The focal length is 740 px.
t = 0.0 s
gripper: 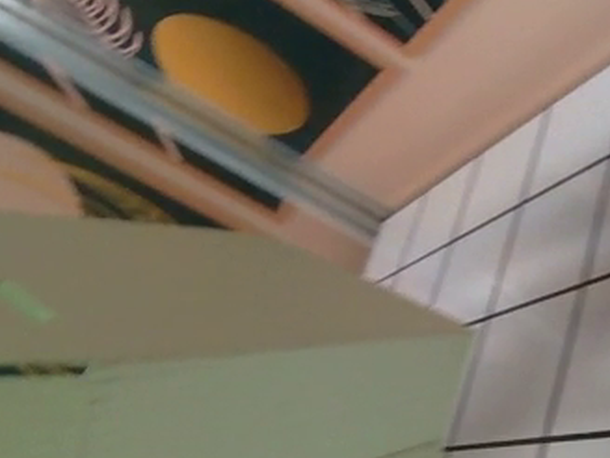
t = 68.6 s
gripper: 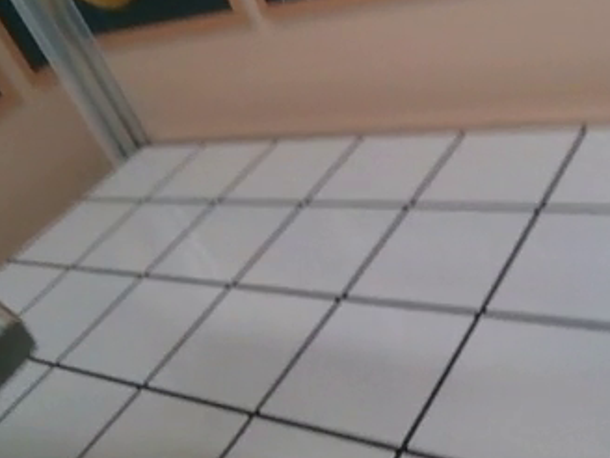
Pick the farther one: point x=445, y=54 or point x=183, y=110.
Point x=183, y=110.
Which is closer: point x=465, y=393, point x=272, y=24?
Point x=465, y=393.
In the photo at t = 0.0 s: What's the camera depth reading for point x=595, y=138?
20.0 in.
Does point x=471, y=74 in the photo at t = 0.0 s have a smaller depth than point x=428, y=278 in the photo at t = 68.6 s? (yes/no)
No.
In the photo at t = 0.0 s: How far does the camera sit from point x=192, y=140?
35.0 in.
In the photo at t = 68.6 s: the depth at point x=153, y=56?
32.0 in.
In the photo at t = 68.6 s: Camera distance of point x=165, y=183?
29.3 in.
